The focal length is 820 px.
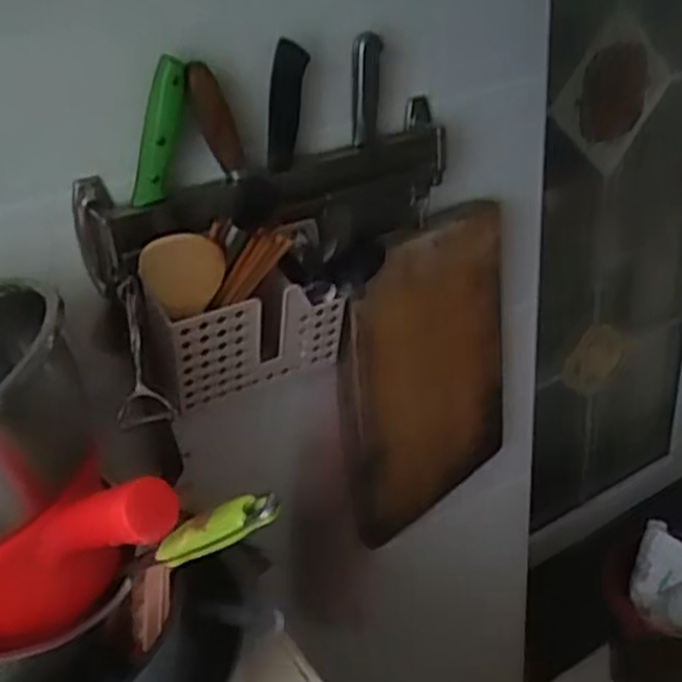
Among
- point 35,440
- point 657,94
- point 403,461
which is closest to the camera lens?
point 35,440

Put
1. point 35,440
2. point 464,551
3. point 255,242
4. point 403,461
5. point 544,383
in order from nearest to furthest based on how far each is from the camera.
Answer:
point 35,440 → point 255,242 → point 403,461 → point 464,551 → point 544,383

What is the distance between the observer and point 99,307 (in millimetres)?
751

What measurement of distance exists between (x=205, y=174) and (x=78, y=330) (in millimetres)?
185

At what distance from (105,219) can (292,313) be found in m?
0.186

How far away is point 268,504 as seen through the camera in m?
0.496

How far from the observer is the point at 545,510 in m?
1.757

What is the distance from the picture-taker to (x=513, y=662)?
58.85 inches

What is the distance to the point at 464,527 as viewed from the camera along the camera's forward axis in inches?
47.95

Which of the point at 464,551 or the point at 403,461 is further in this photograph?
the point at 464,551

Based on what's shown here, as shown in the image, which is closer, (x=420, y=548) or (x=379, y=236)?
(x=379, y=236)

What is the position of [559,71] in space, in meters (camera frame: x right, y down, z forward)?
(0.323, -0.397, 1.202)

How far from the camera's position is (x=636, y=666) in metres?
1.492

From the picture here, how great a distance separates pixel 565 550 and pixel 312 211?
4.350 ft

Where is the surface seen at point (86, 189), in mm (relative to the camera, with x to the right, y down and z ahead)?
(-220, -131, 711)

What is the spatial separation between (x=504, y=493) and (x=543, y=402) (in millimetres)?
387

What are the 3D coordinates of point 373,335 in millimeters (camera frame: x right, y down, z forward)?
(35, -6, 884)

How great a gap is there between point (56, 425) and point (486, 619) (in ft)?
3.432

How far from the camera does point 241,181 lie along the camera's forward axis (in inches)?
29.66

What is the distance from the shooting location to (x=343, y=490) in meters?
1.002

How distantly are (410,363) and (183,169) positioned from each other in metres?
0.376

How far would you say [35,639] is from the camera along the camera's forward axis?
1.782ft

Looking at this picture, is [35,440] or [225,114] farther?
[225,114]
